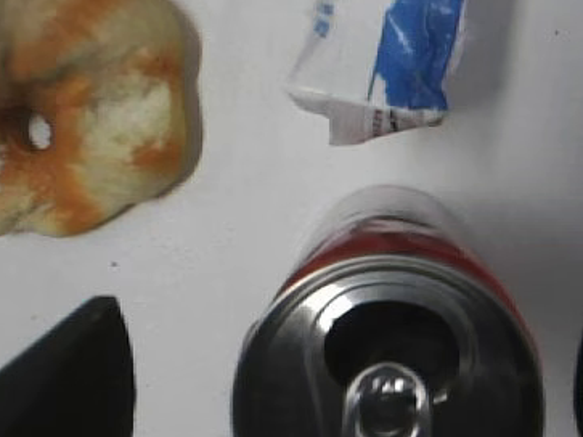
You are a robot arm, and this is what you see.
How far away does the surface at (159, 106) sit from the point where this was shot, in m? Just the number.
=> 0.259
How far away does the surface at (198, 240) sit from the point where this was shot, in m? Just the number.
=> 0.285
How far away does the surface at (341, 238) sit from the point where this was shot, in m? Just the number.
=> 0.143
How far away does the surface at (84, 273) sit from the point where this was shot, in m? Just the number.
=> 0.293
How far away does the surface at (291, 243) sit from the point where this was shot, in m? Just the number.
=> 0.280
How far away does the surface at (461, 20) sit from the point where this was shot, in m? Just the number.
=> 0.173
